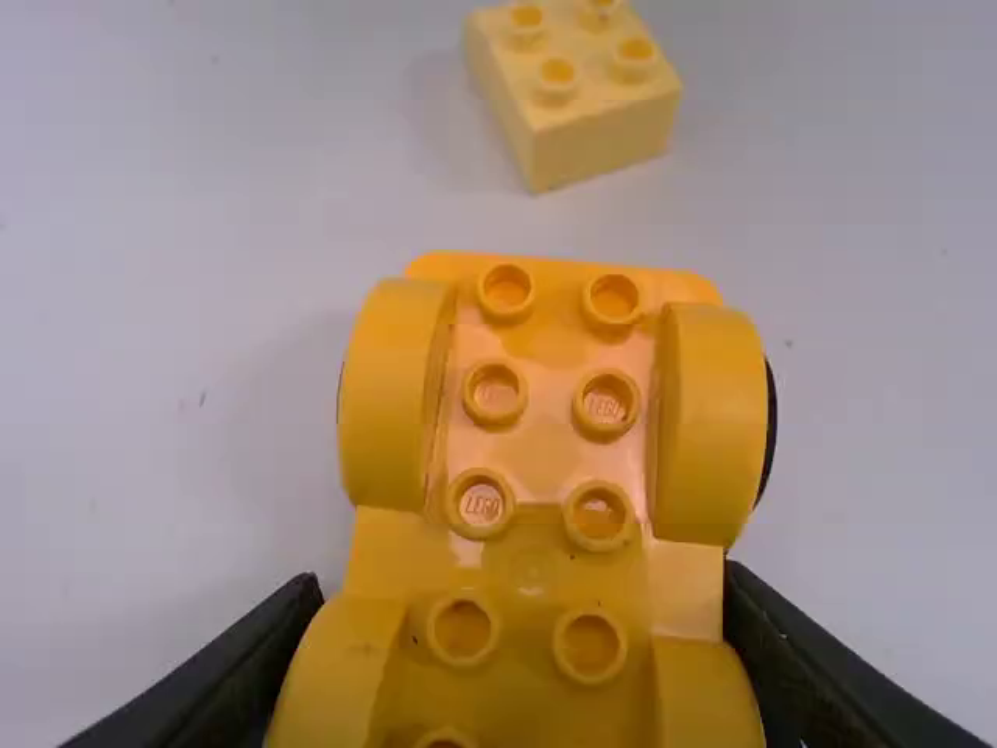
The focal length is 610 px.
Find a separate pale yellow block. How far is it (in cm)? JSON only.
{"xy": [574, 98], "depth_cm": 11.5}
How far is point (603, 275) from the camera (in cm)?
9.2
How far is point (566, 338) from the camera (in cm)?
9.1
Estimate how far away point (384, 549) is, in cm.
8.1
